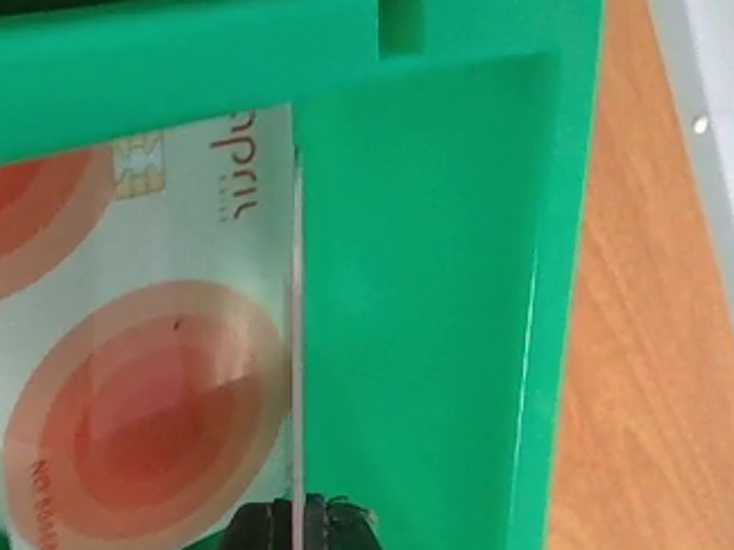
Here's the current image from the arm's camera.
viewer distance to the spot at pixel (216, 44) (mm) = 78
the spot at pixel (137, 80) depth value (mm) = 74
the spot at pixel (41, 340) range from camera (mm) = 131
the spot at pixel (23, 496) observed depth (mm) = 138
deeper of the spot at pixel (474, 59) and the spot at pixel (436, 259) = spot at pixel (436, 259)
camera-to-spot at pixel (5, 252) distance (mm) = 122
